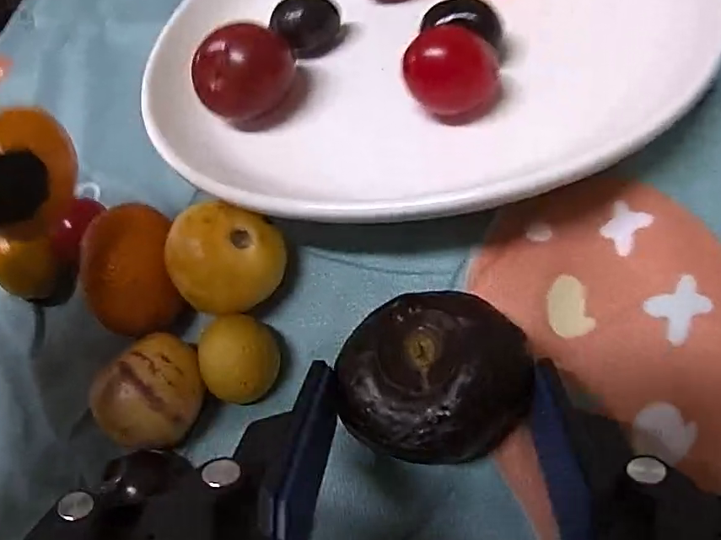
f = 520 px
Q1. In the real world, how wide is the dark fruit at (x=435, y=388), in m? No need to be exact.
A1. 0.05 meters

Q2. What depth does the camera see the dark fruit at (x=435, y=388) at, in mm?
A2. 108 millimeters

